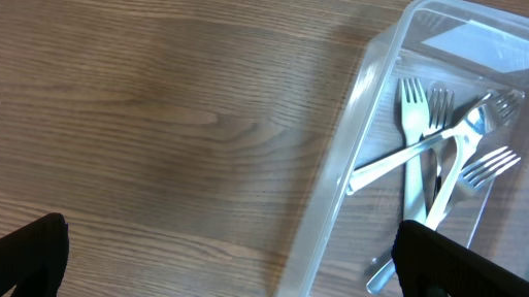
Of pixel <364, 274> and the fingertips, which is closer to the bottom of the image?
Pixel <364, 274>
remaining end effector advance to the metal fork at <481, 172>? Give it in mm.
195 mm
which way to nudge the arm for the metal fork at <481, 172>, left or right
Right
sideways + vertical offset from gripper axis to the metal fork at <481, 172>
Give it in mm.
Right by 241 mm; down by 123 mm
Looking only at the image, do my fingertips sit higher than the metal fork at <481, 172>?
No
